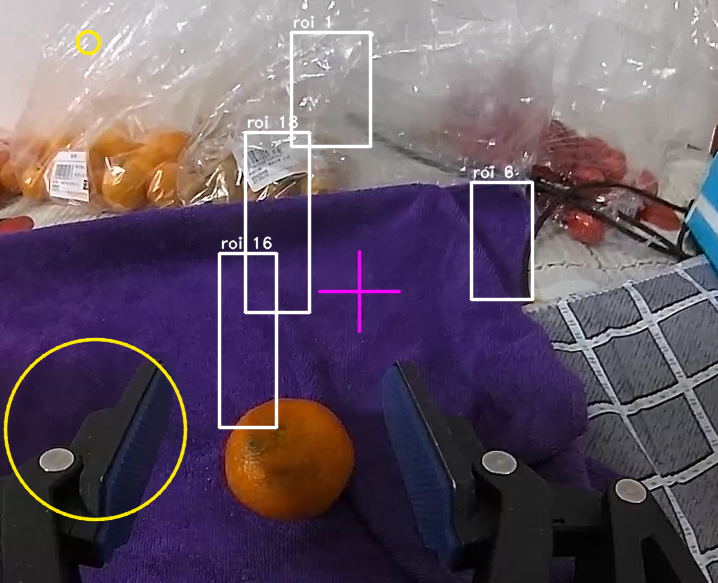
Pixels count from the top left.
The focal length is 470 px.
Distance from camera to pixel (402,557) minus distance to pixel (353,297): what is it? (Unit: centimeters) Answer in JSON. {"estimate_cm": -9.0}
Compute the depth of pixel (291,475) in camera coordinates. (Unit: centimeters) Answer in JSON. {"estimate_cm": 13.3}
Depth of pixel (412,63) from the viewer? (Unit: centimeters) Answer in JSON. {"estimate_cm": 22.7}
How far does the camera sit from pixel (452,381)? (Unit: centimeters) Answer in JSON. {"estimate_cm": 18.5}
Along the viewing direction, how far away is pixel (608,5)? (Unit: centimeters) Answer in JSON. {"estimate_cm": 32.2}
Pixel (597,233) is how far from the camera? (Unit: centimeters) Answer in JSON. {"estimate_cm": 25.8}
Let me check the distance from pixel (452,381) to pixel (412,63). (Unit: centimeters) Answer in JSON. {"estimate_cm": 16.0}
